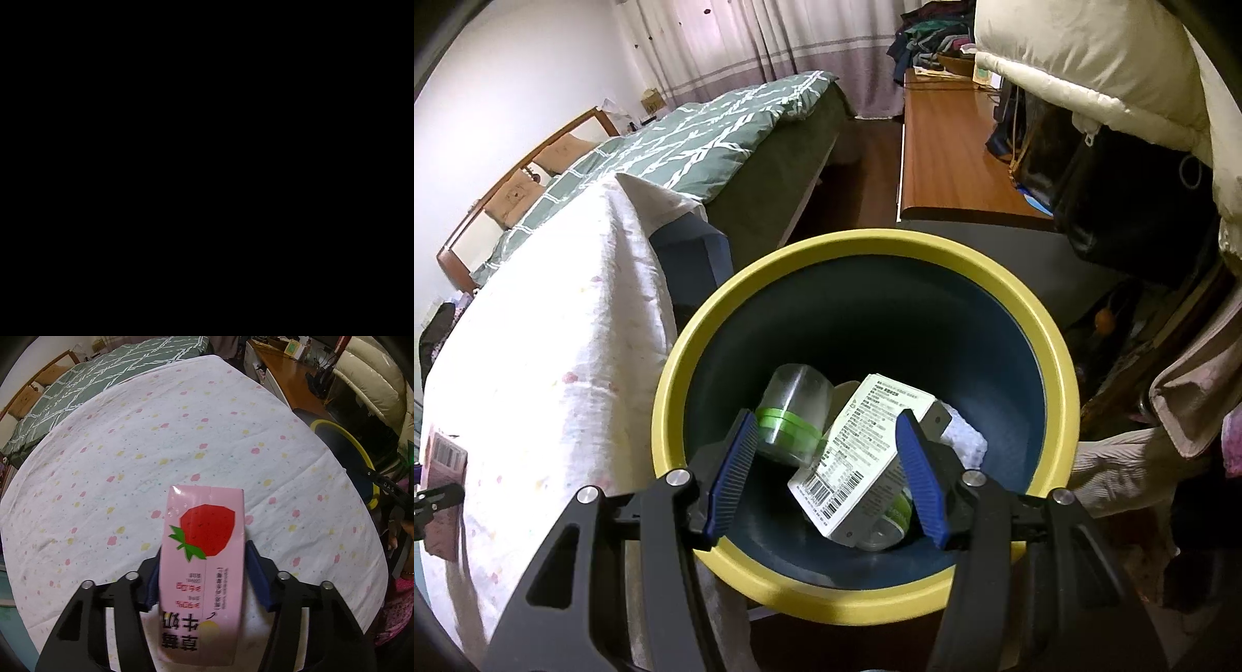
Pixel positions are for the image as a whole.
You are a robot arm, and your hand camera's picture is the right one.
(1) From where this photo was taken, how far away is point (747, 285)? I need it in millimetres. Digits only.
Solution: 213
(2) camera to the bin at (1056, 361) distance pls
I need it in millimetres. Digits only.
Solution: 130
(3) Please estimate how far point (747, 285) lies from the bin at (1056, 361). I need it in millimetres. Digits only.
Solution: 196
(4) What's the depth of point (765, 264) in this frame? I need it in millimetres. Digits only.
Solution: 215
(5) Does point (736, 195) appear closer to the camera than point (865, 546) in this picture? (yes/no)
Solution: No.
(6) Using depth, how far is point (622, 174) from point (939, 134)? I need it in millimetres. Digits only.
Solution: 648
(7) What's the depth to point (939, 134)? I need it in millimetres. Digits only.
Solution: 586
